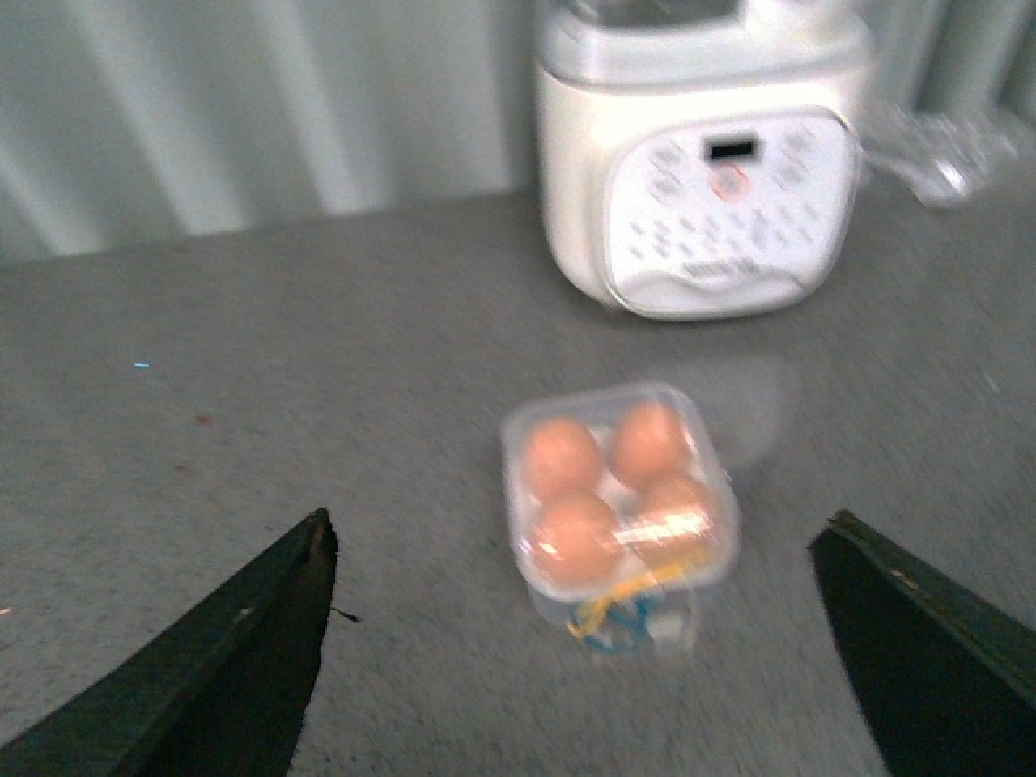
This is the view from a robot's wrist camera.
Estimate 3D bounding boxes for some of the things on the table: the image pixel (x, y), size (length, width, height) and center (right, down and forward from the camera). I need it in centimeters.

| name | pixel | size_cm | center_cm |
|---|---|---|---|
| clear plastic egg carton | [622, 505] | [10.8, 10.2, 6.3] | [4.8, 6.1, 32.0] |

